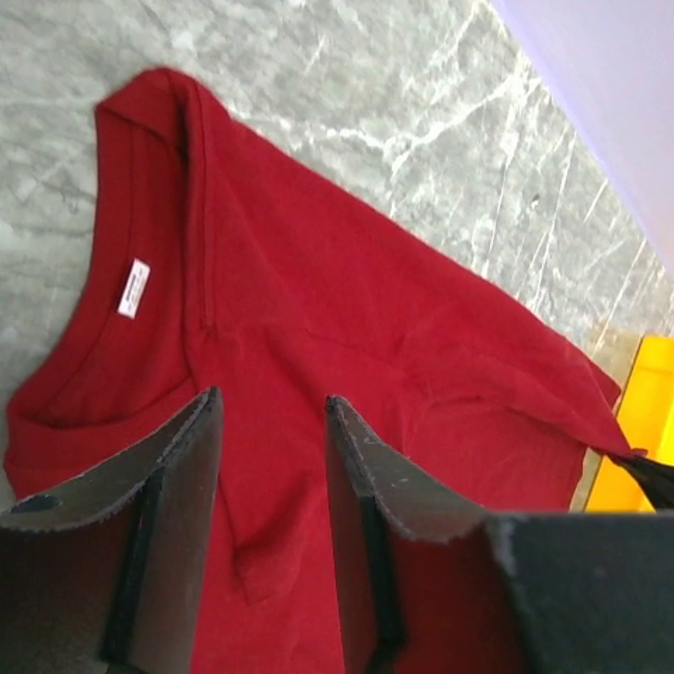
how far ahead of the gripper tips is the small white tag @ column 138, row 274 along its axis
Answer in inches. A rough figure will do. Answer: 4 in
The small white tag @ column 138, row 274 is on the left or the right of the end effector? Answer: left
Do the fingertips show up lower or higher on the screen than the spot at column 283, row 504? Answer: higher
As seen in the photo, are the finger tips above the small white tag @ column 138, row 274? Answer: no
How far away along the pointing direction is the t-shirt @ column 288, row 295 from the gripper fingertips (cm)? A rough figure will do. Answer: 14 cm
